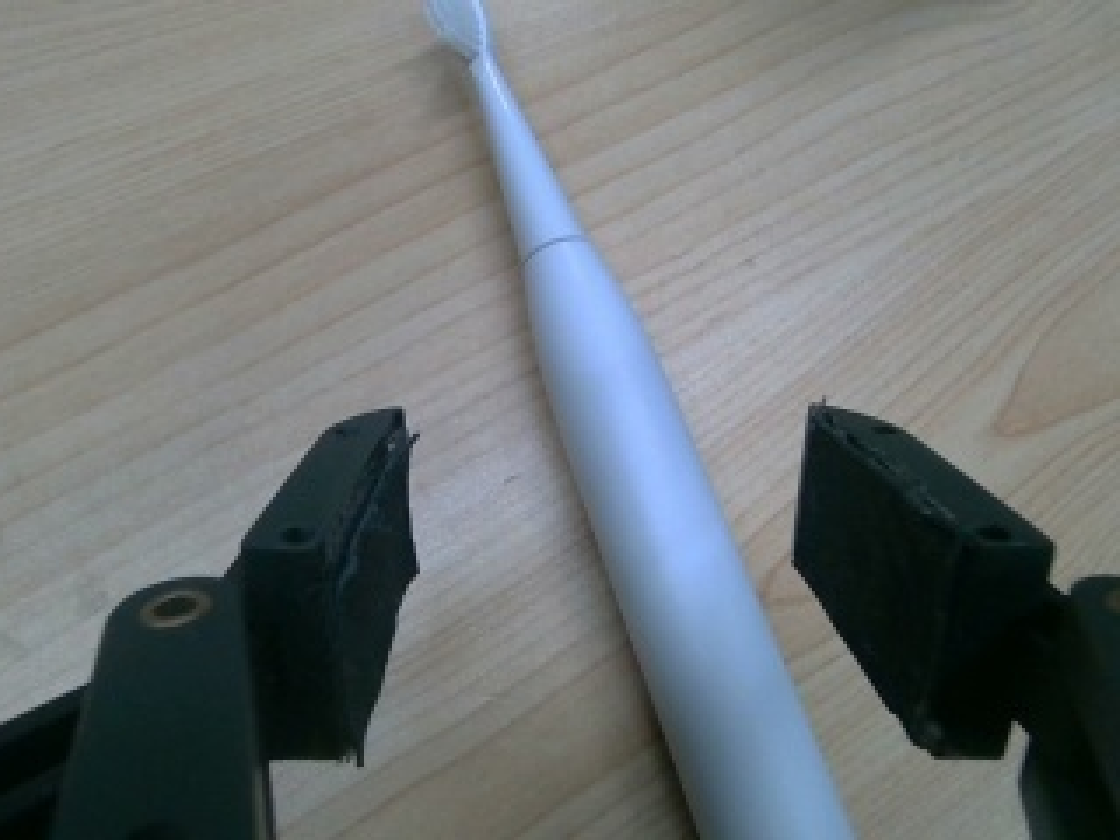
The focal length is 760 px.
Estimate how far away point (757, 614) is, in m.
0.140
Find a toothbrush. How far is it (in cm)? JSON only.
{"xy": [740, 733], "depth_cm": 13.0}
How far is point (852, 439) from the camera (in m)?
0.090
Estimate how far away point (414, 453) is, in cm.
16.2
